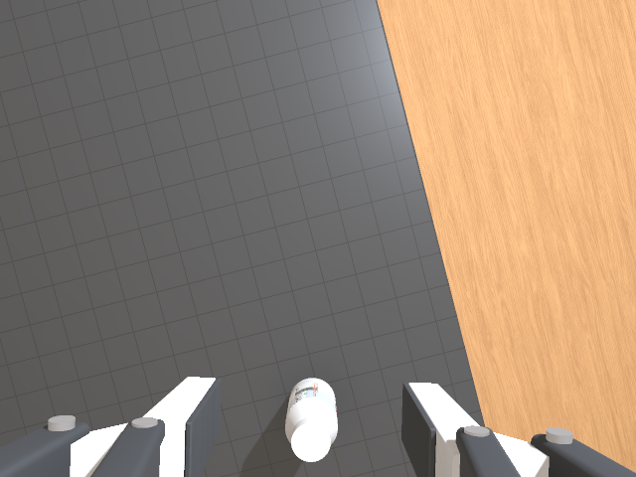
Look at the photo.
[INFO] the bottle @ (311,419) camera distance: 17.6 inches.
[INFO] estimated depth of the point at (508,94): 46.7 inches.
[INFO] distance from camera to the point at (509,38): 46.5 inches.
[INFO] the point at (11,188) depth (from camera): 21.2 inches.
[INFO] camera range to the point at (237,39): 21.0 inches.
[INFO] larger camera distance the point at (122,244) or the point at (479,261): The point at (479,261).
